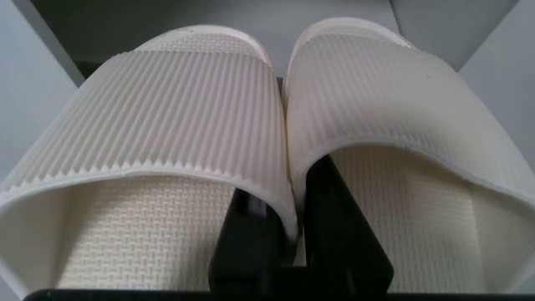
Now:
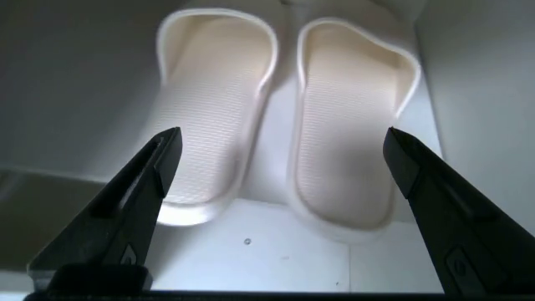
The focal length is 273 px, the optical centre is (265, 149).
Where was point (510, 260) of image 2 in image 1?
on the gripper
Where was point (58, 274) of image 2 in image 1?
on the gripper
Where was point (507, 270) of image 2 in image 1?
on the gripper
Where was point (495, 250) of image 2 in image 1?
on the gripper
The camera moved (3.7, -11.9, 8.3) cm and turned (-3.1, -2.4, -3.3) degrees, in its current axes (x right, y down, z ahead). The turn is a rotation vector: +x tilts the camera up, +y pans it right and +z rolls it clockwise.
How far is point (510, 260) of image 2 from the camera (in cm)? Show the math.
Match in image 1: it moves with the camera, so can't triangulate
Depth: about 6.5 cm
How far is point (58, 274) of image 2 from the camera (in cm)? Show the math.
Match in image 1: it moves with the camera, so can't triangulate
Depth: about 6.1 cm
